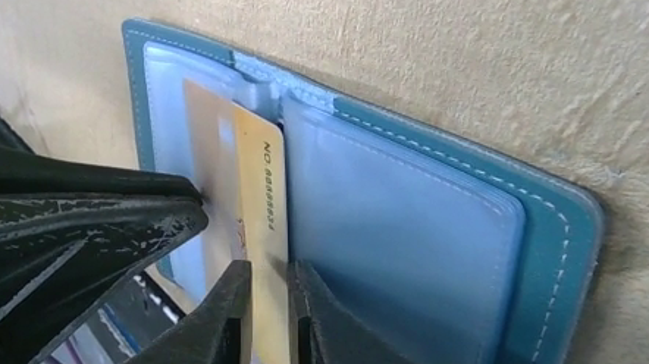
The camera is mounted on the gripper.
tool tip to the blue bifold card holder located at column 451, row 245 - 5.6 cm
